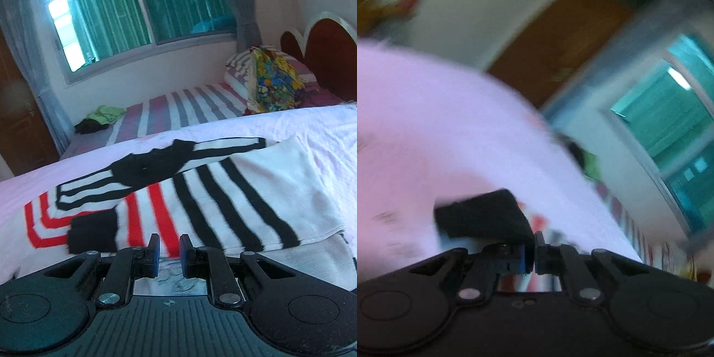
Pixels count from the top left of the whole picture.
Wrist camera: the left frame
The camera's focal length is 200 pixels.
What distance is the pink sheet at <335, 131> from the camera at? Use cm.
30.1
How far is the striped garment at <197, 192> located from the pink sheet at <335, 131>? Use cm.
30.4
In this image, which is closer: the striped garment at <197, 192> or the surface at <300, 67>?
striped garment at <197, 192>
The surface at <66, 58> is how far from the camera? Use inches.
52.7
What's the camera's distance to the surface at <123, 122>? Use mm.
1314
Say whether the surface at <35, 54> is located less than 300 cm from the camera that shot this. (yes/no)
Yes.
